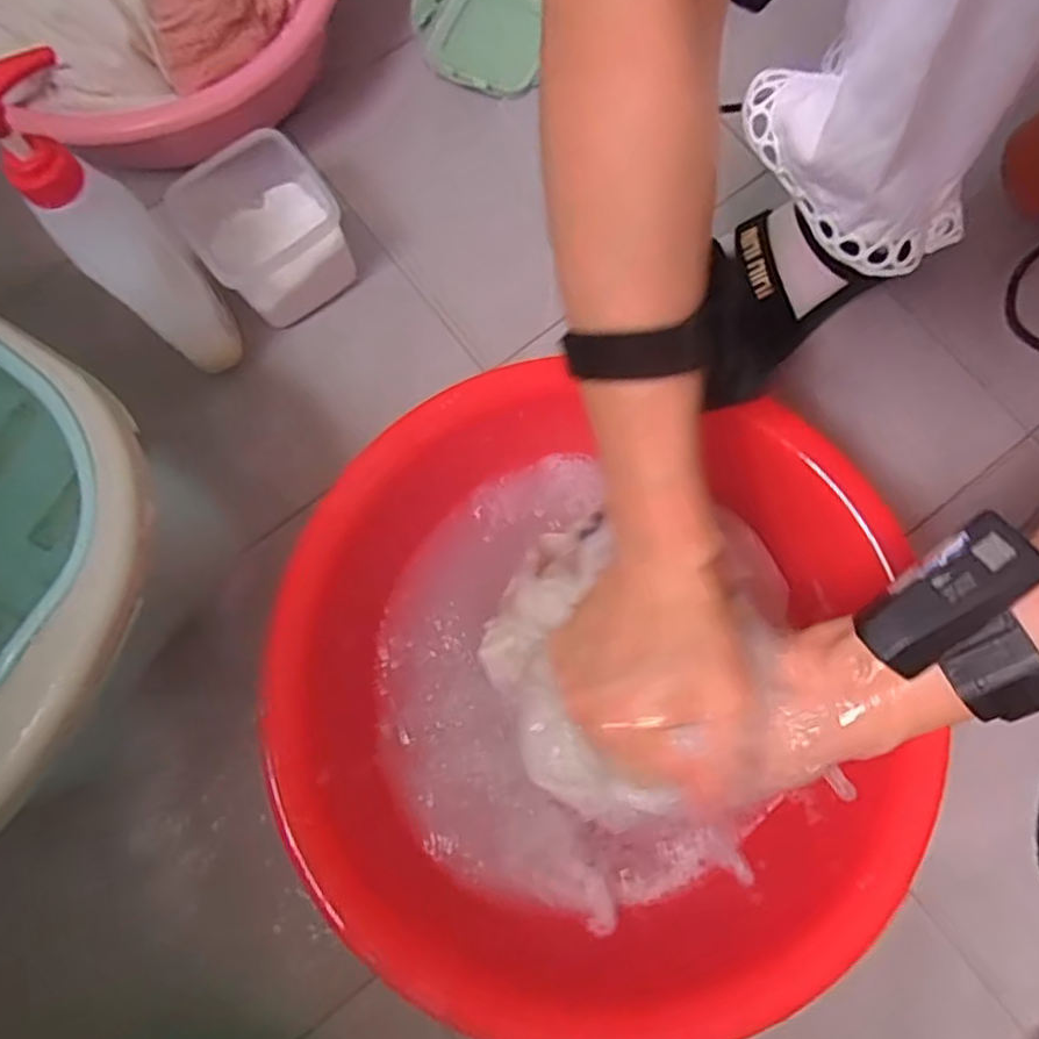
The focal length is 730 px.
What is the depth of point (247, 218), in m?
0.53
